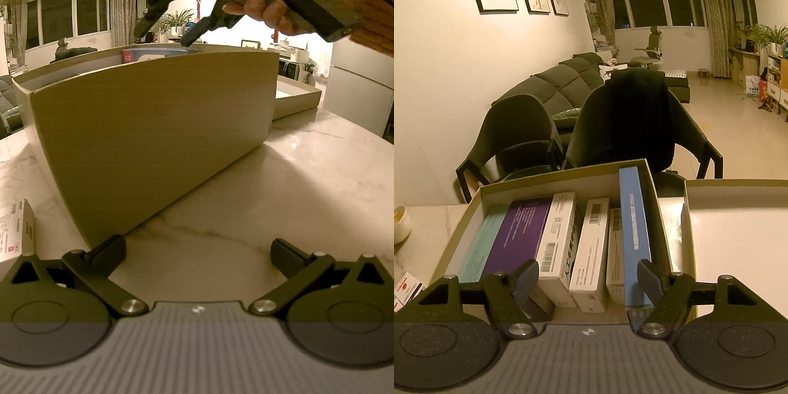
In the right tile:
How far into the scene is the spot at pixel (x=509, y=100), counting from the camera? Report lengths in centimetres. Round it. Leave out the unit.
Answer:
96
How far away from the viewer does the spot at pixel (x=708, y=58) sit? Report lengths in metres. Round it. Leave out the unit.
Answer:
3.26
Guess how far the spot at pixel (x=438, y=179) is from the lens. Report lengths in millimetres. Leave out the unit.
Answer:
848
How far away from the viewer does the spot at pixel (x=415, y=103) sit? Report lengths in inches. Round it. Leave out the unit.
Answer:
27
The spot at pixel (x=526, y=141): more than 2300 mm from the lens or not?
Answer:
no
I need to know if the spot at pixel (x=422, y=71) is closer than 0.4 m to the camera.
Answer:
no
